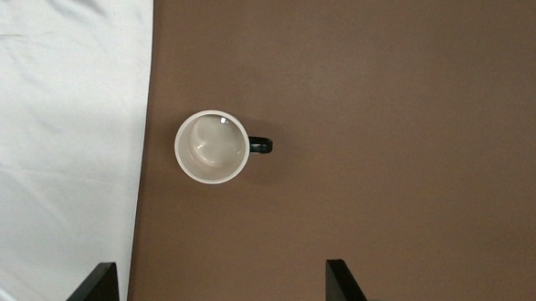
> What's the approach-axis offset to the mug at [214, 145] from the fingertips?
0.367 metres more.
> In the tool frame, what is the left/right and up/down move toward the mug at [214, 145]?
Move the gripper 0.033 metres left and 0.005 metres up.
